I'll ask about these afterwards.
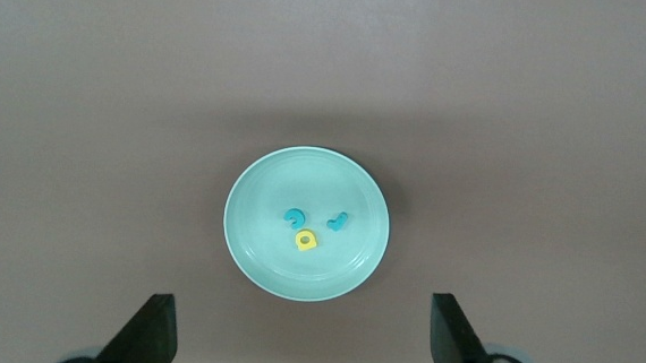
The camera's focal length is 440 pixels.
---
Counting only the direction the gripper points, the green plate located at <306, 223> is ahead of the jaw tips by 14.6 inches.
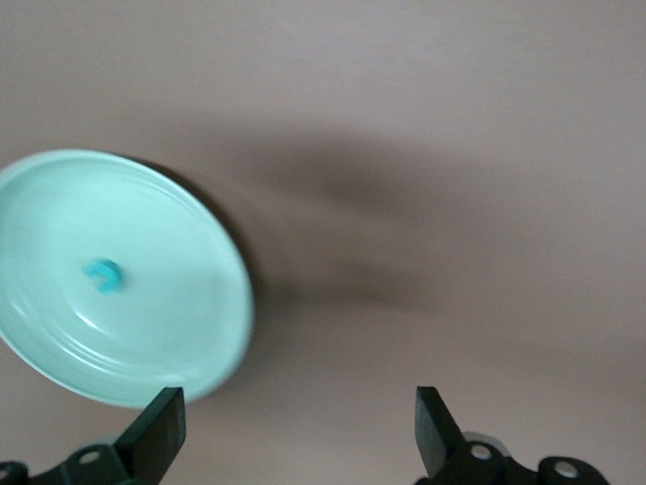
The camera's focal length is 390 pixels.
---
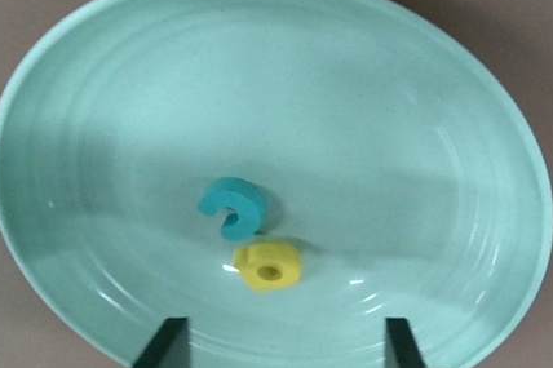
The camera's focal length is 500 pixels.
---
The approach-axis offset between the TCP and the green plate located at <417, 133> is 0.5 inches.
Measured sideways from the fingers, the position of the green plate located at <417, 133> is 1.7 inches right.
